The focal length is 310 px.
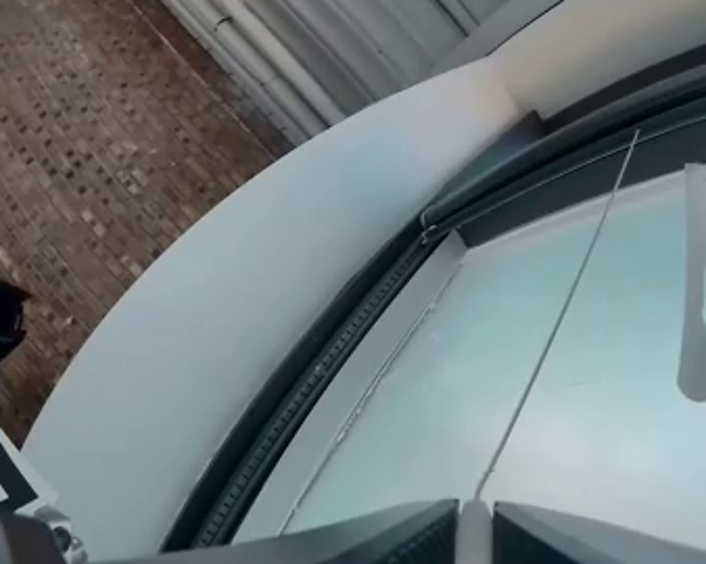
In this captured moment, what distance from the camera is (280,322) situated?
0.52 metres

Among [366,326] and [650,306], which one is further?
[366,326]

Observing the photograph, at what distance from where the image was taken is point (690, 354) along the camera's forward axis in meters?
0.11

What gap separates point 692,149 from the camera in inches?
8.01

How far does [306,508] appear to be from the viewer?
338mm

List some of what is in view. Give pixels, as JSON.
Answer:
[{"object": "cord", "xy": [558, 324]}]

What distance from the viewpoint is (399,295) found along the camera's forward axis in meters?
0.50

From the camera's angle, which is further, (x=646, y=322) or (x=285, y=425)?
(x=285, y=425)

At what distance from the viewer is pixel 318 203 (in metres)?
0.58

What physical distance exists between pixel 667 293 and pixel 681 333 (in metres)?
0.04

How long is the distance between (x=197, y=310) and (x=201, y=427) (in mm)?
162

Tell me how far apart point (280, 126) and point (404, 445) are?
186.6 centimetres

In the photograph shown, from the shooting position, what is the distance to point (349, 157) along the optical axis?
62.3 cm

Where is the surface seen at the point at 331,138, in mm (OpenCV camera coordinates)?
(-51, -267, 614)

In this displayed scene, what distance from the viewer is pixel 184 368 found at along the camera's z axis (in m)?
0.45

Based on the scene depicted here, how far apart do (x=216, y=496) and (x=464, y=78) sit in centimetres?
108.2

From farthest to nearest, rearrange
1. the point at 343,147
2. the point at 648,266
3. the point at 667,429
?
the point at 343,147 > the point at 648,266 > the point at 667,429

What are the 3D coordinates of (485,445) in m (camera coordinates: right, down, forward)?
(0.090, 0.118, 0.193)
